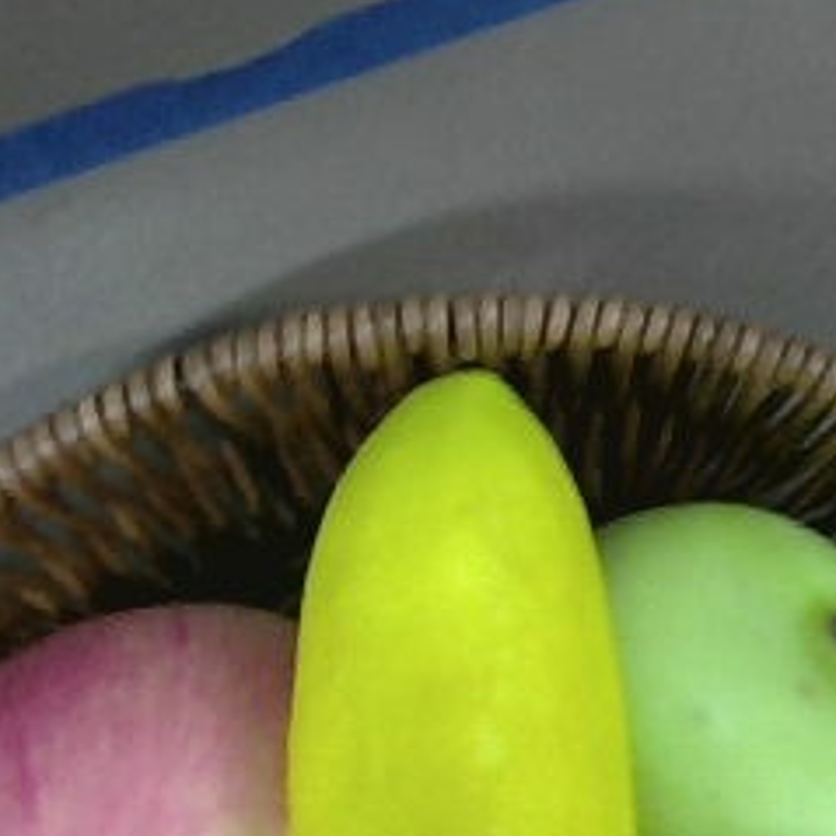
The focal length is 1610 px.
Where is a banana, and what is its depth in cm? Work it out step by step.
Position in the image: (459, 767)
Edges: (295, 699), (620, 699)
Size in pixels = 620 - 295 = 325 px
Actual size: about 3.8 cm
Distance from the camera = focal length * actual size / size in pixels = 1610 * 3.8 / 325 = 18.8 cm
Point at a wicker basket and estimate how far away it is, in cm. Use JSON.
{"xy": [180, 484], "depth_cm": 23.5}
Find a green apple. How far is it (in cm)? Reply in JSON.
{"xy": [827, 739], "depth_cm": 20.2}
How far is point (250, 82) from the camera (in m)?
0.253
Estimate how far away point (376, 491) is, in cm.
20.0
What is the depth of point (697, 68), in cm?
25.8
